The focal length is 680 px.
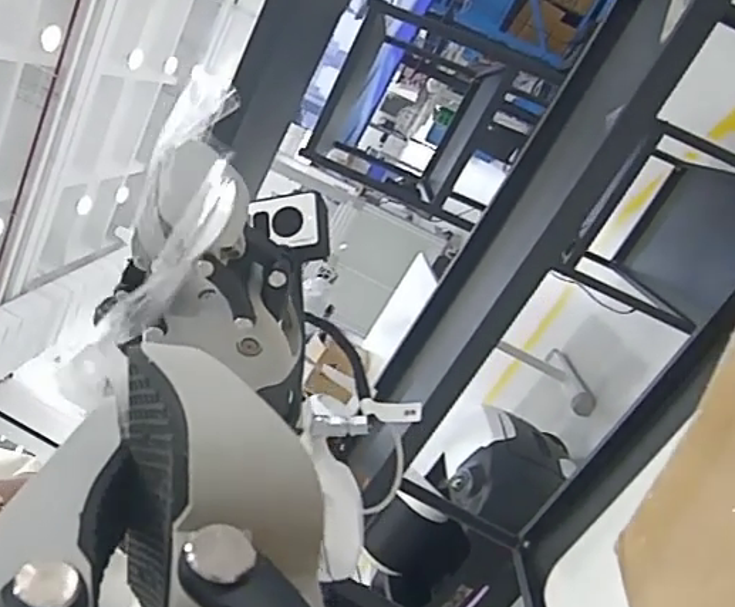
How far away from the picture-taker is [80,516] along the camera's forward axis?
0.093m

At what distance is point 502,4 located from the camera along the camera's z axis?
3011 millimetres

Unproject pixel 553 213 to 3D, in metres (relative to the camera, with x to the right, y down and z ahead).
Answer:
(0.174, -0.078, 0.749)

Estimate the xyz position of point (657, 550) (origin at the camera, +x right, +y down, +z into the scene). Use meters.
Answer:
(0.100, 0.090, 0.272)

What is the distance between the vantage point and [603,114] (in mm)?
796

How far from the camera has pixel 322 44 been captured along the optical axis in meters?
0.853

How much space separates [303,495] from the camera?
0.343 ft

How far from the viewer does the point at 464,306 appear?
37.12 inches

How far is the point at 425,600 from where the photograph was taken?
1.507 metres

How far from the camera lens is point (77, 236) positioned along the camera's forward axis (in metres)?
6.145

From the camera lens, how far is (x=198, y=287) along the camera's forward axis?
0.302 meters
